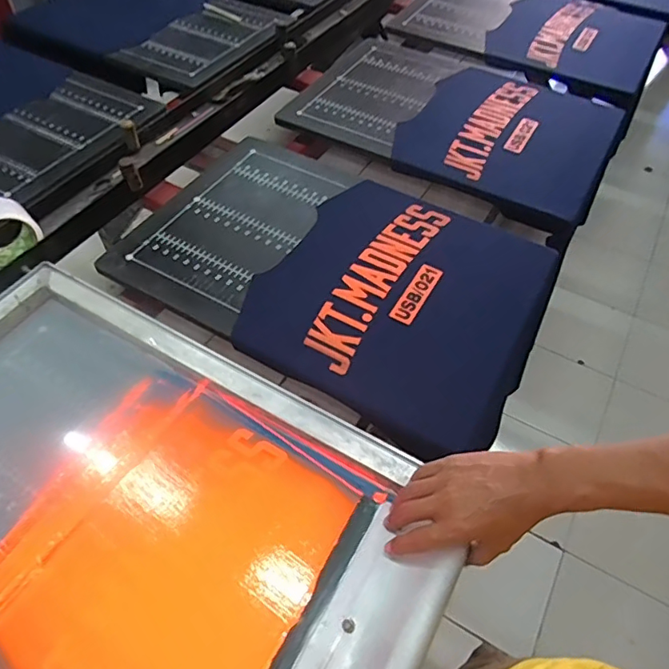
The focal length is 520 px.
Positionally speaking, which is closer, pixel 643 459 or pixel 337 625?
pixel 643 459

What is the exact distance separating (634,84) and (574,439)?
2.953 feet

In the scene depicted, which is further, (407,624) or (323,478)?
(323,478)

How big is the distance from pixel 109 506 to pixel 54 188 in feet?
1.875

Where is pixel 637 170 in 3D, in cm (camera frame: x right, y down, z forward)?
(127.2, -69.1, 219.1)

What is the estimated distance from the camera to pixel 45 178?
88.0 cm

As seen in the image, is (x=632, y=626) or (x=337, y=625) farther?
(x=632, y=626)

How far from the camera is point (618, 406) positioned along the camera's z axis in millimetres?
1508

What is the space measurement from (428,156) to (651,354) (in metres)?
1.111

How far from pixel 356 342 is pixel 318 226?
0.768ft

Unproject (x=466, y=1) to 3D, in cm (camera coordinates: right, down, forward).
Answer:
(33.4, -84.0, 131.5)

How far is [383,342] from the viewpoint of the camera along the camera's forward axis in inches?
27.75

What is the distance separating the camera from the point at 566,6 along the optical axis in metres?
1.293

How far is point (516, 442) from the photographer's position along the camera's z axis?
1.443 meters

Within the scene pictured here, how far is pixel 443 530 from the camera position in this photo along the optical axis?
1.508ft

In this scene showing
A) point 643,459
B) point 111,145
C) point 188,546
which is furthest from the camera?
point 111,145

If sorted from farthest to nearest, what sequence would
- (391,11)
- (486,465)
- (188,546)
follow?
(391,11)
(188,546)
(486,465)

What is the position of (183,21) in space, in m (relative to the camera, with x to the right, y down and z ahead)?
(-0.355, -0.736, 1.226)

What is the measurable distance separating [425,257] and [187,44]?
80.3cm

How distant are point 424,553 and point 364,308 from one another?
13.76 inches

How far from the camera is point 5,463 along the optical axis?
59.4 cm

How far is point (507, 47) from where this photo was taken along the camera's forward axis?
1.179 m

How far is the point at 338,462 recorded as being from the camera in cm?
59.7
